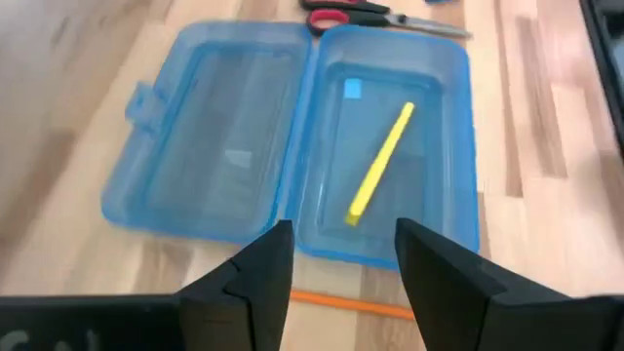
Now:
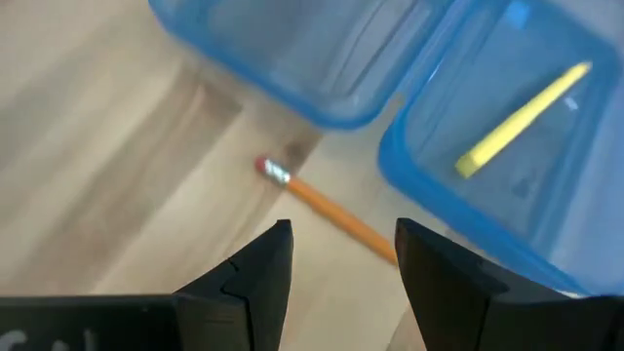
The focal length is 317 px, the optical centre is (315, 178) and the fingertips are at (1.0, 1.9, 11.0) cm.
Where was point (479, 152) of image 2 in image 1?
[354, 206]
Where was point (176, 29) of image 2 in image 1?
[130, 223]
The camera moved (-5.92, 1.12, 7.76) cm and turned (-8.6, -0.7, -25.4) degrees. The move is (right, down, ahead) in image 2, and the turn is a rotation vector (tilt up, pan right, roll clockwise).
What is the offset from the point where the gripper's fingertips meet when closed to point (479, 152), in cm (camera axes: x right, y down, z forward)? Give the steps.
Same point in image 1: (354, 206)
Lens distortion: small
With the camera's turn undone = (354, 206) rotated by (8.6, 0.7, 25.4) degrees = (352, 175)
Parallax in x = 352 - 479 = -127 px
Pixels from centre = 352 - 315 = 37 px
Depth = (focal length · move right - pixels from centre · move ahead) / parallax = (317 · (-5.92) - 37 · 7.76) / (-127) = (-1876.64 - 287.12) / (-127) = -2163.76 / (-127) = 17.0 cm
Right of the camera = (x - centre x) · depth / focal length = (479 - 315) · 17.0 / 317 = 8.8 cm
Down from the camera = (y - centre y) · depth / focal length = (152 - 178) · 17.0 / 317 = -1.4 cm
From the fingertips = (right, down, depth) - fingertips = (8.8, -1.4, 17.0) - (1.0, 1.9, 11.0) = (7.8, -3.3, 6.0) cm
Between the fingers? no
